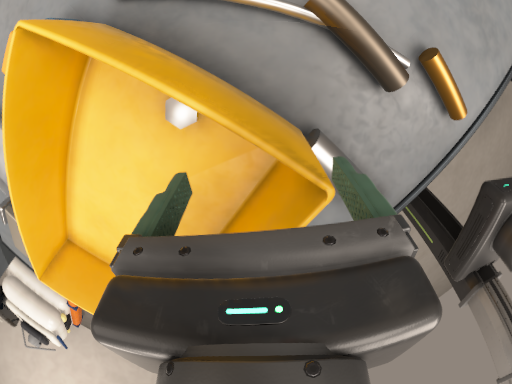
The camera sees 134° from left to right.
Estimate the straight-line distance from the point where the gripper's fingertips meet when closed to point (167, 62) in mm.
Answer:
166

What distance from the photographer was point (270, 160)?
0.36 metres

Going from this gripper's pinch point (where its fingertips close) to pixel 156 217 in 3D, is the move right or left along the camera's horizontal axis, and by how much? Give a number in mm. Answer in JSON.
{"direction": "left", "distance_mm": 59}

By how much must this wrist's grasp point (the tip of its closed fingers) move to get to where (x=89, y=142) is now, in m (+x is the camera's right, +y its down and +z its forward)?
(-0.327, -0.084, 0.168)

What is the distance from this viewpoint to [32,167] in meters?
0.23

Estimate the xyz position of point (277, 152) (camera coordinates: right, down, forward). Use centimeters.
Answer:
(1.7, -3.1, 16.7)

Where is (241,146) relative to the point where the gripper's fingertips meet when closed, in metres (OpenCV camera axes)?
(-0.026, -0.060, 0.181)

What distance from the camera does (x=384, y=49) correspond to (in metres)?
0.22

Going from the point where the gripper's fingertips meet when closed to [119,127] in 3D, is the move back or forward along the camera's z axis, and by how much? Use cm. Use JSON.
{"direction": "forward", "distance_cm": 15.7}

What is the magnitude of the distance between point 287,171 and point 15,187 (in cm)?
44.8

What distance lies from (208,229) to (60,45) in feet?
1.41

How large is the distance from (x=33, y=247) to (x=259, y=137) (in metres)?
0.55

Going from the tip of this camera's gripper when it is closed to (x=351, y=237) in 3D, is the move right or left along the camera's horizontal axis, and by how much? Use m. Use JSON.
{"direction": "right", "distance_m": 0.030}

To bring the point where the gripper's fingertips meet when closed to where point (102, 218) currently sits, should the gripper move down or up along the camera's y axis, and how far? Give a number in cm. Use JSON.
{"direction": "down", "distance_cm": 7.7}

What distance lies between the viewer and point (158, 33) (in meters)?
0.25

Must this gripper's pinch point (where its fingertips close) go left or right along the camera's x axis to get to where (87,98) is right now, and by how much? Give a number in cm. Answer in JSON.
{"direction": "left", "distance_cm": 30.6}

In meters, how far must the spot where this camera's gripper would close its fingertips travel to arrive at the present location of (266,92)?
0.20

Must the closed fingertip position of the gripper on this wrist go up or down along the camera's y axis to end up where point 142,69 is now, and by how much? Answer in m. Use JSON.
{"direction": "up", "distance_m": 0.082}

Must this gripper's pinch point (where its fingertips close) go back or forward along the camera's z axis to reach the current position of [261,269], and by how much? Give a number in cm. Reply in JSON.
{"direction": "back", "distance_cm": 10.0}

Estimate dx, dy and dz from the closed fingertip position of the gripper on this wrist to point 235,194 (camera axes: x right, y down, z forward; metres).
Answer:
(-0.040, 0.017, 0.231)
